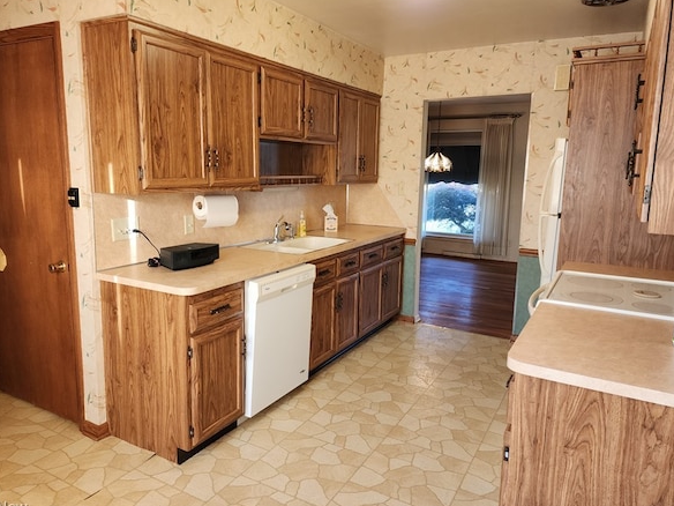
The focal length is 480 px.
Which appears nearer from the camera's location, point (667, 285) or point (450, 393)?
point (667, 285)

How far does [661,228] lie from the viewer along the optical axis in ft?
4.59

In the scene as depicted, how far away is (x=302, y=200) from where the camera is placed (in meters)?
4.11

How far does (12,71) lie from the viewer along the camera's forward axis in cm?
255

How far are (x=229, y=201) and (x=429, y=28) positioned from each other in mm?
2043

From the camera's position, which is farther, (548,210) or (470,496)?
(548,210)

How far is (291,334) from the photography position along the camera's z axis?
2900mm

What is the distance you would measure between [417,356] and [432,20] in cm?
254

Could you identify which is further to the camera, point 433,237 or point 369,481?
point 433,237

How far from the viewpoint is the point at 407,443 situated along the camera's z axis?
266 cm

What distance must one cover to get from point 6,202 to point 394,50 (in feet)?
10.8

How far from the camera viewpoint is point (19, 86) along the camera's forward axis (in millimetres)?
2543

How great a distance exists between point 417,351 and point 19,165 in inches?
122

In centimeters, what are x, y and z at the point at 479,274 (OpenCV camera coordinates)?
(211, 32, 711)

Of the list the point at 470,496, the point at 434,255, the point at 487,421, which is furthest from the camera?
the point at 434,255

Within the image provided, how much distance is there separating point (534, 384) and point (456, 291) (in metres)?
4.71

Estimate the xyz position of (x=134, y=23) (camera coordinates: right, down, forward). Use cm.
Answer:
(-96, -108, 221)

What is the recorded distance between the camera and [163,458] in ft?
7.94

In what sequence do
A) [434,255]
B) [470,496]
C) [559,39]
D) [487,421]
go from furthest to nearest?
[434,255] > [559,39] > [487,421] > [470,496]

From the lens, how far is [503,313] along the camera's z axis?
515cm

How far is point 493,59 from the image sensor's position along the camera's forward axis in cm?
408

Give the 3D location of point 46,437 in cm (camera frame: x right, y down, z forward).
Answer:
(-159, 101, 258)

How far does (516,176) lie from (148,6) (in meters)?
6.82
